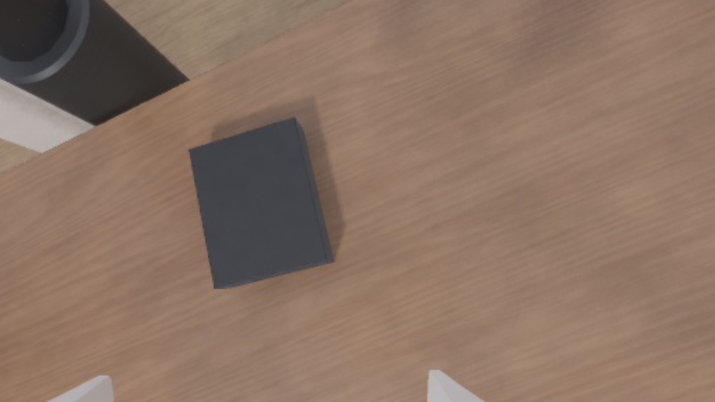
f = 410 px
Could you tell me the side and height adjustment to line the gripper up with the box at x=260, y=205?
left 24 mm; up 26 mm
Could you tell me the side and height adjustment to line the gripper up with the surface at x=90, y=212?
left 145 mm; up 16 mm
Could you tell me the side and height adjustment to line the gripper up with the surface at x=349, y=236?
right 28 mm; up 7 mm
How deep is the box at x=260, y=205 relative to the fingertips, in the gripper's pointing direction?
approximately 149 mm
